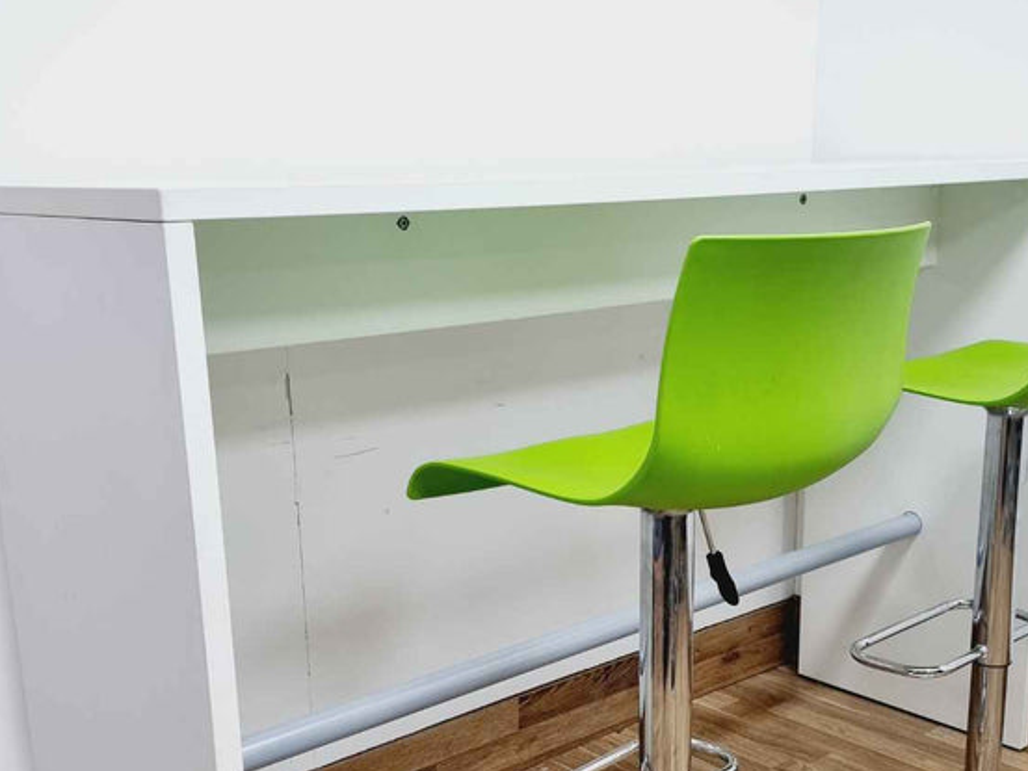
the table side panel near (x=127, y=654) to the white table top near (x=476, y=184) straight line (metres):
0.66
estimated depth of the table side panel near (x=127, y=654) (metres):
2.14
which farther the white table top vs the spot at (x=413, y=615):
spot at (x=413, y=615)
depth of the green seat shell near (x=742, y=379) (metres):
1.93
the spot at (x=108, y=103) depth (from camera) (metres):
2.43
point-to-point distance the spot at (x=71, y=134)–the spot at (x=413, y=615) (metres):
0.92
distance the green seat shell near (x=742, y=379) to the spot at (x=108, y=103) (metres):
0.99
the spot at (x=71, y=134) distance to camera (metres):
2.40
